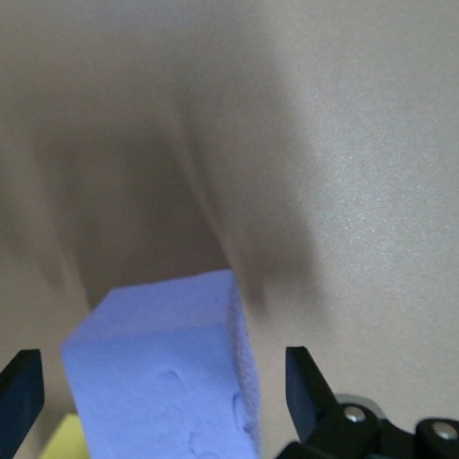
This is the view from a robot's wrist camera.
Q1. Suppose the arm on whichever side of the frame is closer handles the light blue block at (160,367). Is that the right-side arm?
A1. no

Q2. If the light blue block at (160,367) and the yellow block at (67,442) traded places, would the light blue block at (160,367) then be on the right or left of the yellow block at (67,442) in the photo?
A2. left

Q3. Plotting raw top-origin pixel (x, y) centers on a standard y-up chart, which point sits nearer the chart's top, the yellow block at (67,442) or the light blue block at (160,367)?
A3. the yellow block

